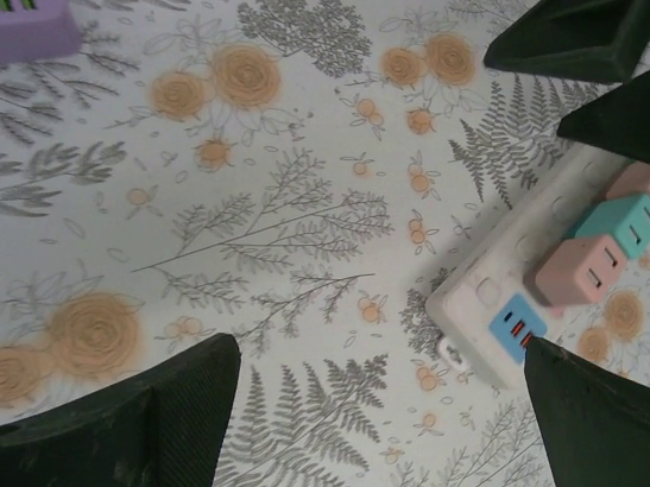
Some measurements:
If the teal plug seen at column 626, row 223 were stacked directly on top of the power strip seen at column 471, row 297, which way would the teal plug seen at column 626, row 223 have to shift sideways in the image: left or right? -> left
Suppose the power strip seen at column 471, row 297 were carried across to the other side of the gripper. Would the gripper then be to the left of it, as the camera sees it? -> no
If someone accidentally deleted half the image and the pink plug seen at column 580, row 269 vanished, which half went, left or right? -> right
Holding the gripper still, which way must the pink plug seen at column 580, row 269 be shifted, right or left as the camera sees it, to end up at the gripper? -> left
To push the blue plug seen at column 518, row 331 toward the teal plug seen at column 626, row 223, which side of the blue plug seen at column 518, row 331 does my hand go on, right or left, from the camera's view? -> left
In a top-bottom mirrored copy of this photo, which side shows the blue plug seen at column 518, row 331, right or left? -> right
